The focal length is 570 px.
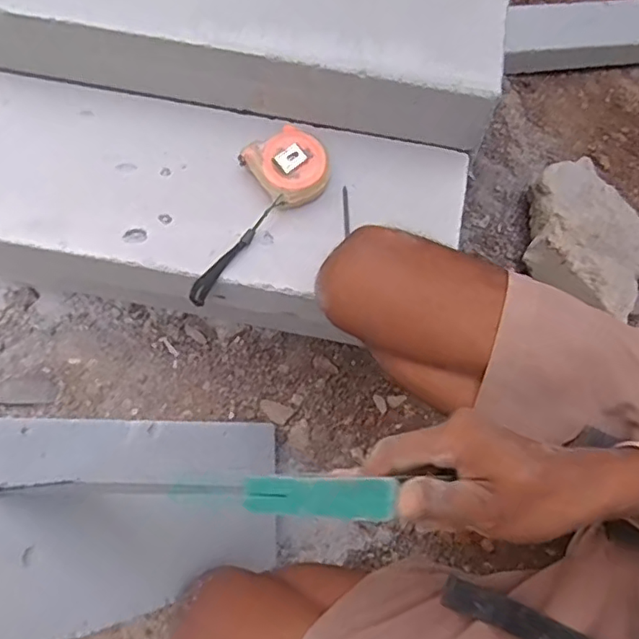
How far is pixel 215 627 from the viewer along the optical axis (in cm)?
49.2

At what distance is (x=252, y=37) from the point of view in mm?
560

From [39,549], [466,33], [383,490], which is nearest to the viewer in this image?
[383,490]

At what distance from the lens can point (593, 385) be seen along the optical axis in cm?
42.5

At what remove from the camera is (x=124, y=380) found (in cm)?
76.2

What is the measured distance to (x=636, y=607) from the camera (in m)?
0.406

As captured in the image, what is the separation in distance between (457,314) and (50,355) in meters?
0.559

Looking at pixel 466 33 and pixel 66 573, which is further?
pixel 466 33

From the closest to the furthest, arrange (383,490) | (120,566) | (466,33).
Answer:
(383,490), (120,566), (466,33)

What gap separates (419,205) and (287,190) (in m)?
0.147

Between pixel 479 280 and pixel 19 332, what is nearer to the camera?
pixel 479 280

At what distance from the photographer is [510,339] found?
0.435 metres

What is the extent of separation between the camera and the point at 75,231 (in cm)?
61.0

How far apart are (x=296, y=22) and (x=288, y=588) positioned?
1.727 feet

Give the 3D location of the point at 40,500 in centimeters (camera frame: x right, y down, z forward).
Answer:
(-19.4, 12.4, 43.3)

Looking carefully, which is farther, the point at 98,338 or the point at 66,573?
the point at 98,338

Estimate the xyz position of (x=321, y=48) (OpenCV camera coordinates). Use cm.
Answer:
(0.3, -26.9, 55.0)

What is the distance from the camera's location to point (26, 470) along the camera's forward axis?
42.7 centimetres

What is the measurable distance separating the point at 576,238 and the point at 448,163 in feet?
0.809

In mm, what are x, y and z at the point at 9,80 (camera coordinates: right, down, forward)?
(-345, -270, 653)

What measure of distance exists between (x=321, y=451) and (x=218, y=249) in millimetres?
306

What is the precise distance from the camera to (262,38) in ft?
1.831

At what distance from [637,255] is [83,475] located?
758mm
